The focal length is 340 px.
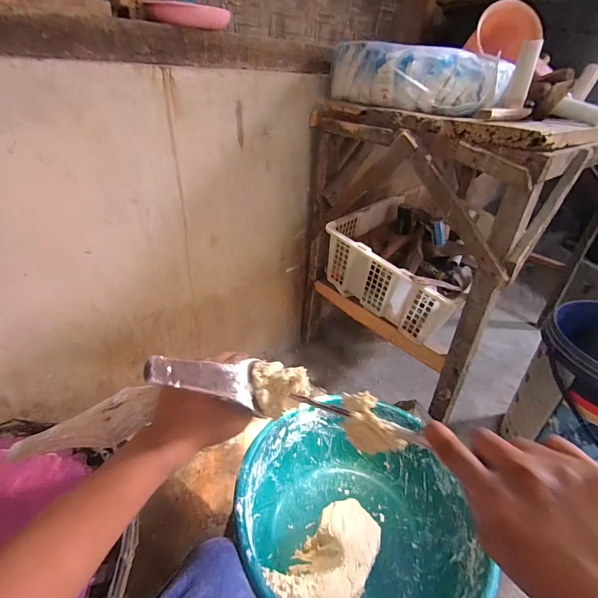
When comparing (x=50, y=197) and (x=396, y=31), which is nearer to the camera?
(x=50, y=197)

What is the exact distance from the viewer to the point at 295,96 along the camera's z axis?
0.795 m

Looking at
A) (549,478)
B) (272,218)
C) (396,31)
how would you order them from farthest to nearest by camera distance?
1. (396,31)
2. (272,218)
3. (549,478)

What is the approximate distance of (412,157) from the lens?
0.683 m

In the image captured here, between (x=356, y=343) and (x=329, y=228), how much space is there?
1.738 feet

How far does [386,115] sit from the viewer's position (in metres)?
0.698

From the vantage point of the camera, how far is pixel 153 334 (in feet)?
2.637

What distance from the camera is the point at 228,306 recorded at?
0.916 meters

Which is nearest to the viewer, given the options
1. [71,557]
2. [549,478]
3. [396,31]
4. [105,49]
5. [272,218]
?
[549,478]

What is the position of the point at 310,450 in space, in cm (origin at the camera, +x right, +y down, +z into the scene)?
(2.6, 35.9, 81.9)

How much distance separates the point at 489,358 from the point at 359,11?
1.175 meters

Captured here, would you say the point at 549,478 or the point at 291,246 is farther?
the point at 291,246

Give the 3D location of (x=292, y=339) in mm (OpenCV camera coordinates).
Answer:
(-21, 137, 1164)

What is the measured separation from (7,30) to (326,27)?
760 mm

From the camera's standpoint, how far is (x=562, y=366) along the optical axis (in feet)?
2.286

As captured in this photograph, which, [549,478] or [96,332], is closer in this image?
[549,478]

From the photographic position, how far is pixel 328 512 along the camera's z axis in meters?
0.663

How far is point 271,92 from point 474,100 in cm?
41.4

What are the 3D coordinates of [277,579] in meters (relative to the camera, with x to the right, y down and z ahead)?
(-0.035, 0.452, 0.554)

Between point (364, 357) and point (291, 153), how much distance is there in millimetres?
709

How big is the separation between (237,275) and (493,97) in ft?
2.211

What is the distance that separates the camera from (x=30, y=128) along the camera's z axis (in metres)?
0.508

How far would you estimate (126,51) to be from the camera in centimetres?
56.4
